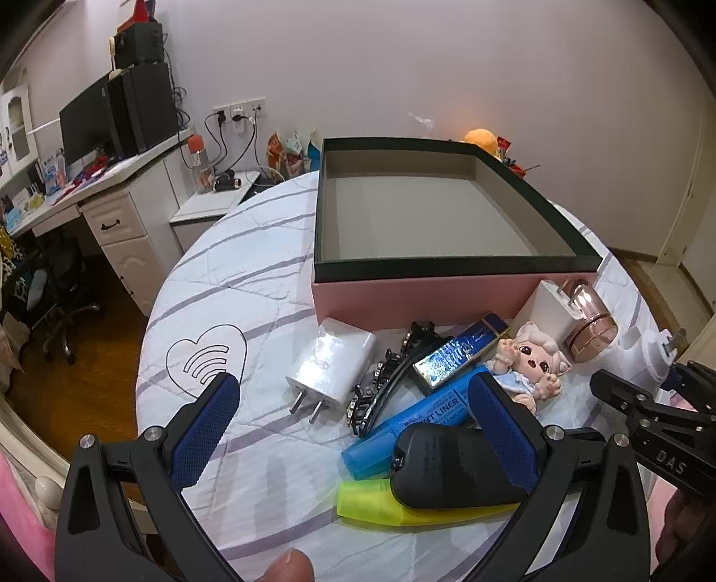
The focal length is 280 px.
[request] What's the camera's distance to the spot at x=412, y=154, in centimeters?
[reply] 36.2
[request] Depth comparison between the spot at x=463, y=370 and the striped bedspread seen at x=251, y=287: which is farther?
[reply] striped bedspread seen at x=251, y=287
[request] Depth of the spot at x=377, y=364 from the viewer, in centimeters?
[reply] 17.1
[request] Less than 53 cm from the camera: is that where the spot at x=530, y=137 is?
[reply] no
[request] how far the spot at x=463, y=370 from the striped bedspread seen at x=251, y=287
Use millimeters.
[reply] 173
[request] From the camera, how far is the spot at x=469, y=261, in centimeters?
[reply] 15.5
